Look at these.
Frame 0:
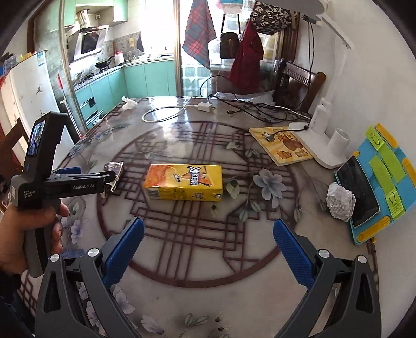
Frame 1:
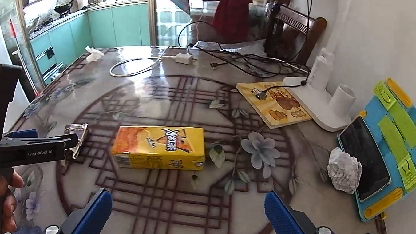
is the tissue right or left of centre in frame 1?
Right.

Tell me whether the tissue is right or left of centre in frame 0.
Right.

